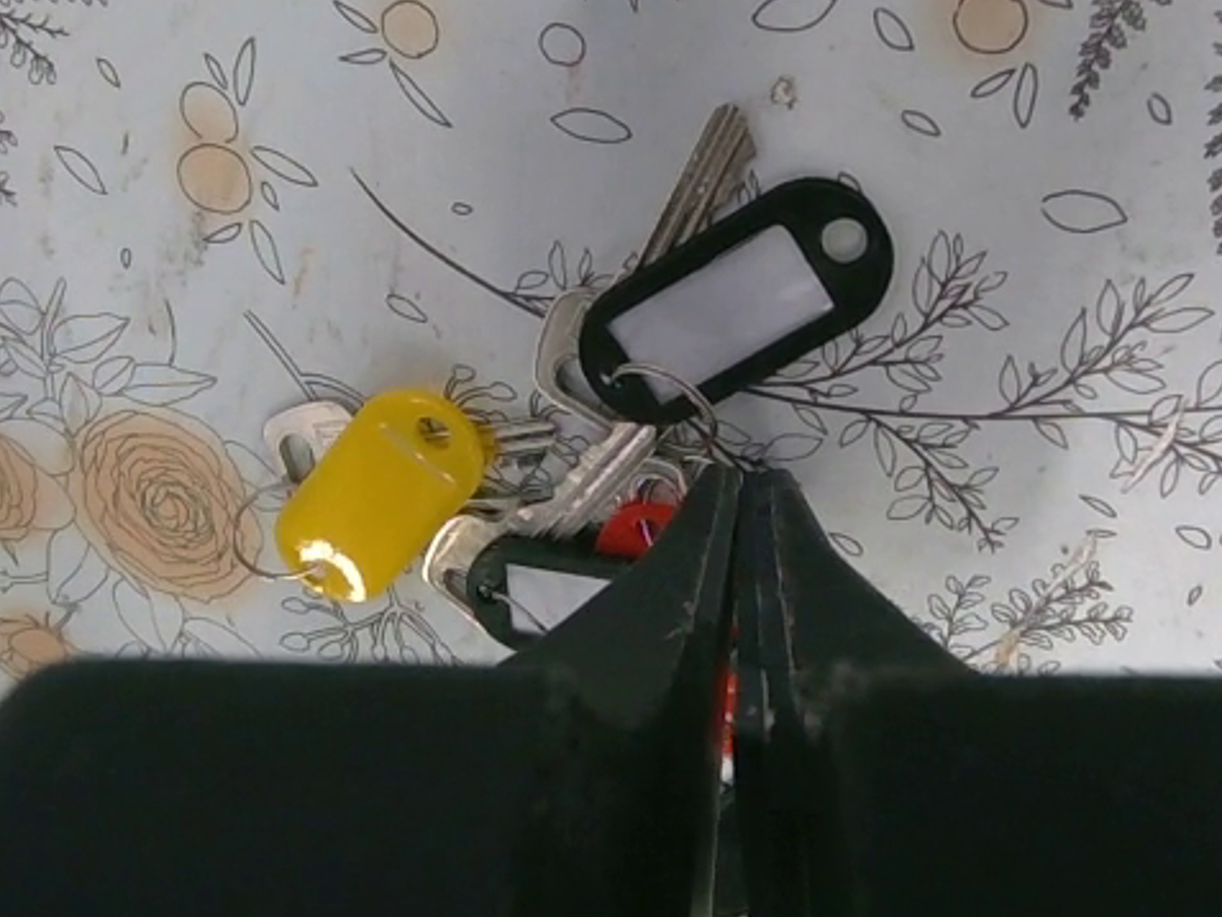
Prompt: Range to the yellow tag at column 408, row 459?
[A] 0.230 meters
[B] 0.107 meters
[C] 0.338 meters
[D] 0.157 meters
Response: D

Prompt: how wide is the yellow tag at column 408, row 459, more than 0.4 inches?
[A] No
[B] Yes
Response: B

